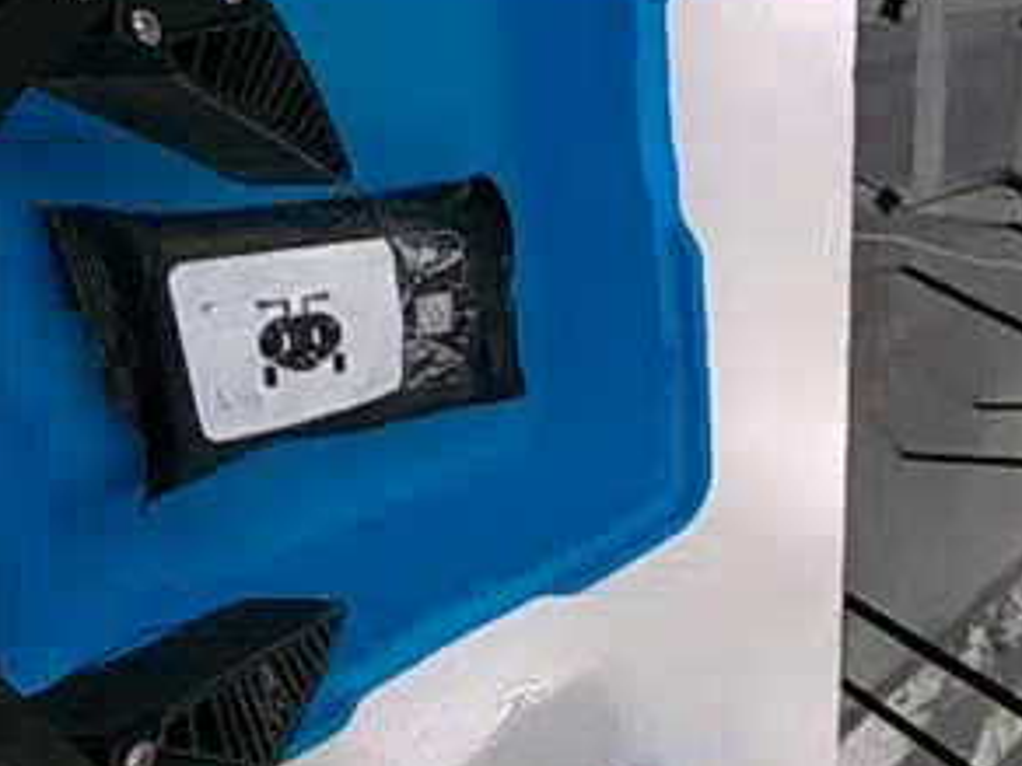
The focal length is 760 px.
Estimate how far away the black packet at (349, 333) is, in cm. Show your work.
Actual size: about 13.0 cm
Endpoints: (99, 351), (511, 322)
Size in the image = sqrt((511 - 99)^2 + (351 - 322)^2) = 413 px
Distance = focal length * actual size / size in the image = 760 * 13.0 / 413 = 23.9 cm
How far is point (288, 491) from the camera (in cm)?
28.5
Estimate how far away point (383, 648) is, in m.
0.26
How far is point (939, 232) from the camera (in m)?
1.89
